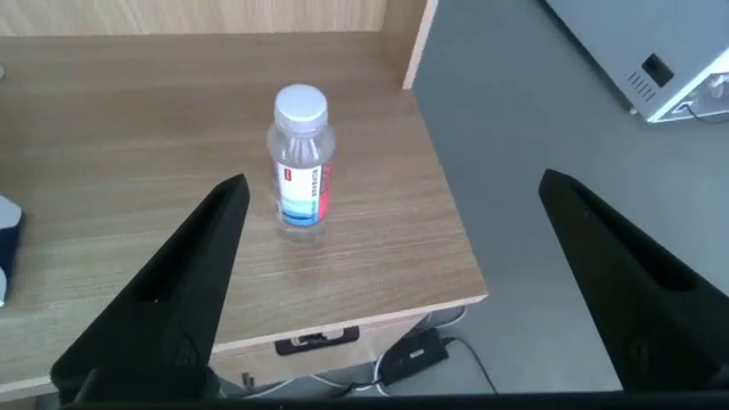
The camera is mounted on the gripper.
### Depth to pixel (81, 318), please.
approx. 33 cm

